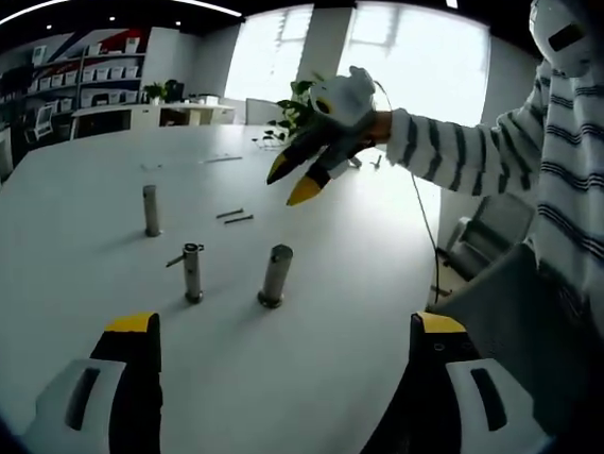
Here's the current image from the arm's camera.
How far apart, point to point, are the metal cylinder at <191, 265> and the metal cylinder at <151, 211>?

12.4 cm

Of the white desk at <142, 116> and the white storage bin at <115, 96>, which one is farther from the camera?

The white storage bin

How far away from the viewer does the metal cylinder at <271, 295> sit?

20.8 cm

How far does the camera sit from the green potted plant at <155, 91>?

240.3 cm

